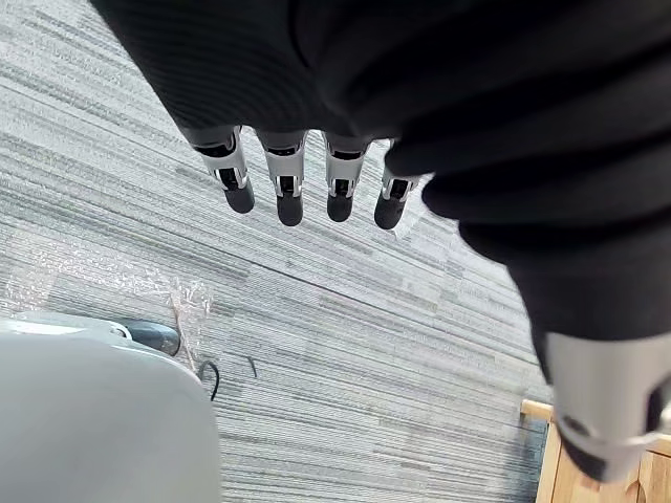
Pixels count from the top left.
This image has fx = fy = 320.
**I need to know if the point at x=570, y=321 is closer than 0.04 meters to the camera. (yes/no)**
No.

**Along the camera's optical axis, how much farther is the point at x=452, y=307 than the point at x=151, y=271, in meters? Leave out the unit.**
0.271

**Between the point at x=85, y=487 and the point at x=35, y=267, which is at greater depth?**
point at x=35, y=267

